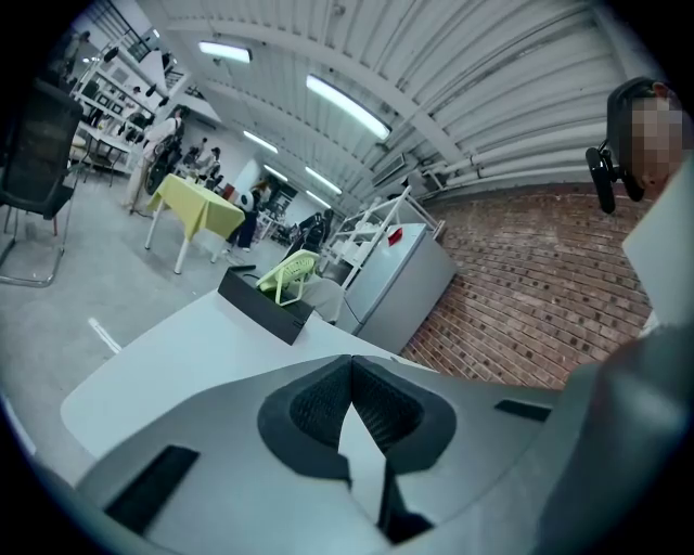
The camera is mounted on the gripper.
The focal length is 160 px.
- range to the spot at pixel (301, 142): 3.249 m.
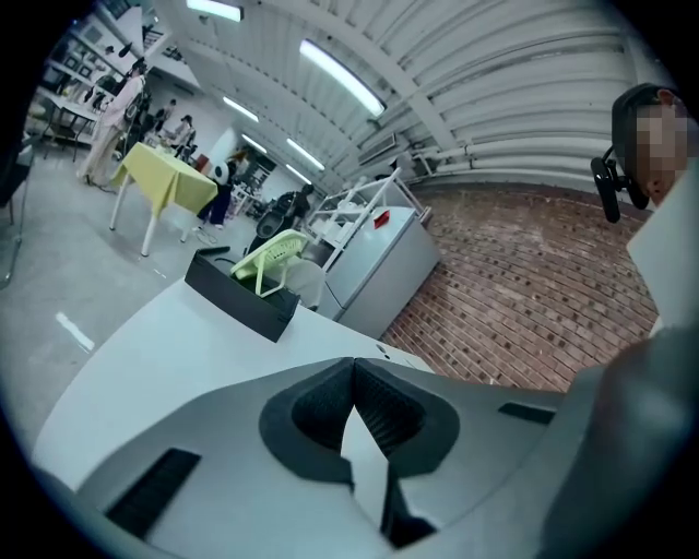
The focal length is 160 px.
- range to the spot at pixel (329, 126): 2.537 m.
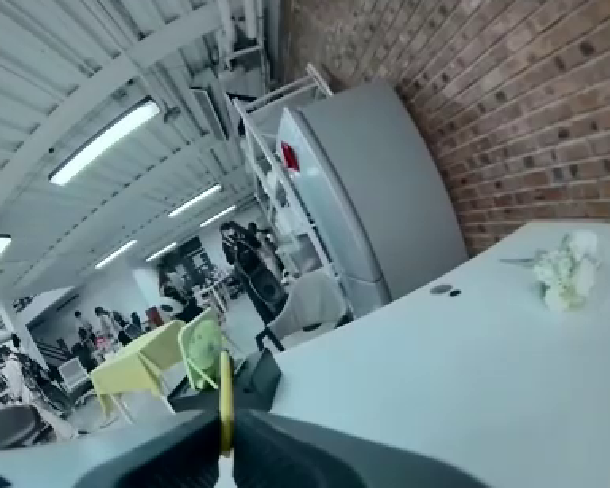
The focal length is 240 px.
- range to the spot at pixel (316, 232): 1.592 m.
